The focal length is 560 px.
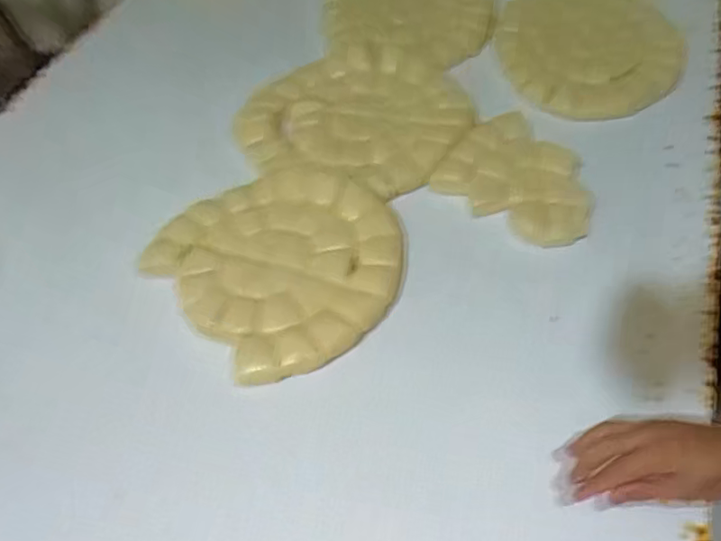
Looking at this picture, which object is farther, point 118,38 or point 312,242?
point 118,38

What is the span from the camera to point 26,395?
76.7cm

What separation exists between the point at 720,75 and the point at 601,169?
11.71 inches

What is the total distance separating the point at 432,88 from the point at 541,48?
0.627 feet

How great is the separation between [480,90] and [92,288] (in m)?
0.587

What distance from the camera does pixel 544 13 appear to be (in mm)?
906

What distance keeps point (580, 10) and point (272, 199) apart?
0.583 m

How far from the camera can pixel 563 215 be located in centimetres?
65.1

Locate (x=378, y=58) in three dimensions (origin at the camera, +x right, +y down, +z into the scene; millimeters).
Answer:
(34, -306, 873)

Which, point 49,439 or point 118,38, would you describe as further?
point 118,38

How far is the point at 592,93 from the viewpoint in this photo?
81.1cm

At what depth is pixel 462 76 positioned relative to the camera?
2.744ft

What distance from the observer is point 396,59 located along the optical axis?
0.865m

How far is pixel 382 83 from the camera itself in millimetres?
845

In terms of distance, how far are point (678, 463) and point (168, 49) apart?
34.23 inches

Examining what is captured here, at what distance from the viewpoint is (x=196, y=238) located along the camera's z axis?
2.307ft

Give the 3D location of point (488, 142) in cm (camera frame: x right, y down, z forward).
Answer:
(17.0, -16.3, 73.4)

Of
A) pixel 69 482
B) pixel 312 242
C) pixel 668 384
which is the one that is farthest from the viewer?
pixel 69 482

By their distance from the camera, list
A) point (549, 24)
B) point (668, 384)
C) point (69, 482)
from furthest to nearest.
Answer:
point (549, 24), point (69, 482), point (668, 384)

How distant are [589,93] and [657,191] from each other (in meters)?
0.211

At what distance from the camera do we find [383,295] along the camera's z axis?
2.019ft

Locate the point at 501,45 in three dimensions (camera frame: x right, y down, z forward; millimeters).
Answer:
(217, -333, 864)

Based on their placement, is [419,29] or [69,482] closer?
[69,482]
